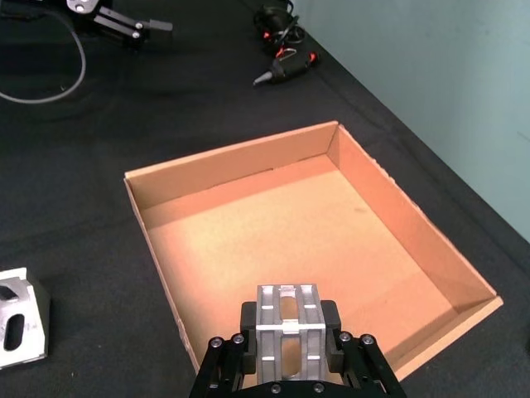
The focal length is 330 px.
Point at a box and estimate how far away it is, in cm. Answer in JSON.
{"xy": [295, 206], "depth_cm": 29.7}
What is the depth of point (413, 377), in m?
0.221
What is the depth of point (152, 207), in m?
0.268
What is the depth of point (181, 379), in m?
0.197
